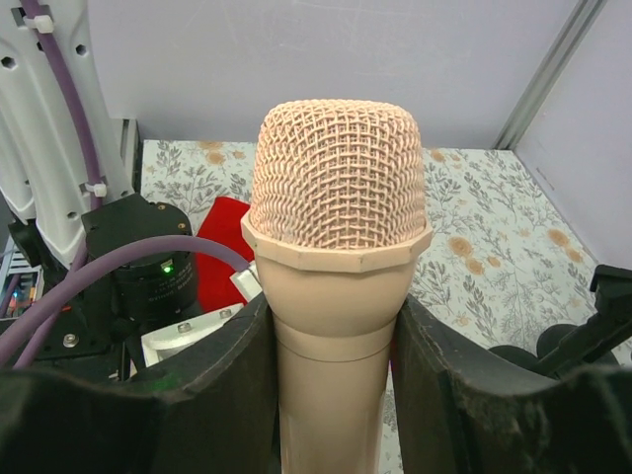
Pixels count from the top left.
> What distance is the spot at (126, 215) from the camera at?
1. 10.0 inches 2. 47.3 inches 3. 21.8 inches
1
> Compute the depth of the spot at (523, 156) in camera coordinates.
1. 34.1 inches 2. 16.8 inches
1
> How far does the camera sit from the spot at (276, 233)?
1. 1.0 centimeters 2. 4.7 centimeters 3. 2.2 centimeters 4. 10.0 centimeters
4
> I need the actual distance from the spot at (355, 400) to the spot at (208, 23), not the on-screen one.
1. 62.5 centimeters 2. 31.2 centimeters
1
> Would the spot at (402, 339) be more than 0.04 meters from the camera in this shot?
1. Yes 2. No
1
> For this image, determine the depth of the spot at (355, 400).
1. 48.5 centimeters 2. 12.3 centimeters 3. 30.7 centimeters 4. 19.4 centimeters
2
